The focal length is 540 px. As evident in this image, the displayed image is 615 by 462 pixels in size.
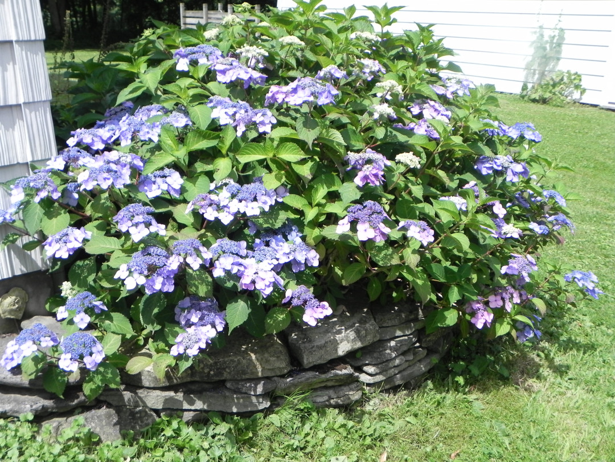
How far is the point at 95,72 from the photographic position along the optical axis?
2.99 m

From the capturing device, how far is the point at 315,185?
7.82ft

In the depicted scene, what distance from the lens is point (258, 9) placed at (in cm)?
367

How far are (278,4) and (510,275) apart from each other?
410 inches

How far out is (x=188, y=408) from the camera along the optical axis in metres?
2.31

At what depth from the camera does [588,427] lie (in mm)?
2604

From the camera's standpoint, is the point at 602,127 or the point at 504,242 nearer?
the point at 504,242

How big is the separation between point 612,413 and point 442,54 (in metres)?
2.13

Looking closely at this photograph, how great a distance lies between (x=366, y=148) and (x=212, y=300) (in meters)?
0.98

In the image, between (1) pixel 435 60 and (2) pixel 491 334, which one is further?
(1) pixel 435 60

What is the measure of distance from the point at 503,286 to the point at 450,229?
1.44 feet

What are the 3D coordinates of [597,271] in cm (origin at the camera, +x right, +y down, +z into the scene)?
(215, 30, 405)

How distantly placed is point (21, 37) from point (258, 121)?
1046mm

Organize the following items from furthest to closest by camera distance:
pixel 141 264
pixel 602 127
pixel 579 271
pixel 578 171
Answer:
pixel 602 127 > pixel 578 171 > pixel 579 271 > pixel 141 264

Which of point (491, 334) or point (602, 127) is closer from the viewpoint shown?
point (491, 334)

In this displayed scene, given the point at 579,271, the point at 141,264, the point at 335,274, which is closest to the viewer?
the point at 141,264

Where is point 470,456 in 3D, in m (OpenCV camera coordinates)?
(0.72, 1.00, 2.42)

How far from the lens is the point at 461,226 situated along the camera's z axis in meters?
2.47

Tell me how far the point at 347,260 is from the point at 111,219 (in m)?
1.07

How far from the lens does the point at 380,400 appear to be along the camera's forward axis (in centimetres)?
265

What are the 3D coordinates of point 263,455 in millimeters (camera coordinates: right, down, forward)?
(-184, 944, 2293)

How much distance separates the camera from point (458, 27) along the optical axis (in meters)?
10.5

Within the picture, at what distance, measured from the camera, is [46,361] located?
211 centimetres
